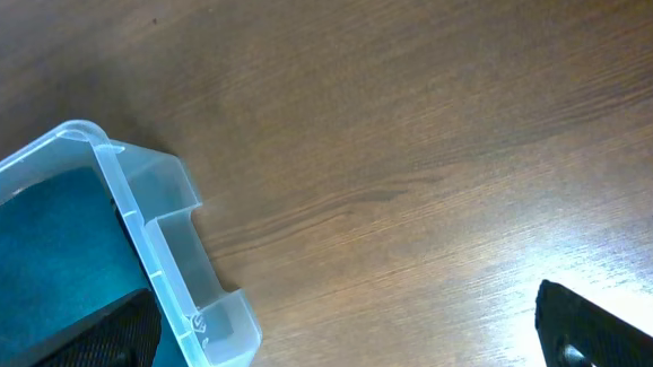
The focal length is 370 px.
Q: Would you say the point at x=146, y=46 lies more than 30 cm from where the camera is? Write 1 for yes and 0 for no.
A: 1
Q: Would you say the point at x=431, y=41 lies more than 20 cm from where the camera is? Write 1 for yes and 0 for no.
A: 1
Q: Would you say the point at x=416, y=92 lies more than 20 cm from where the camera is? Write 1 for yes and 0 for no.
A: 1
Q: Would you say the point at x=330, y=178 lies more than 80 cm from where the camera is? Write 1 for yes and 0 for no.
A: 0
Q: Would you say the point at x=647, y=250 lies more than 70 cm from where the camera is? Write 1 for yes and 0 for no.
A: 0
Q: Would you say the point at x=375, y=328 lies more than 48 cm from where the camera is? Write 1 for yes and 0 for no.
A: 0
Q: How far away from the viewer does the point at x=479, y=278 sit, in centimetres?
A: I'd say 36.6 cm.
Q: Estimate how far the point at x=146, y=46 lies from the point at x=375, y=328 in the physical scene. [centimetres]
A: I'd say 40.7 cm.
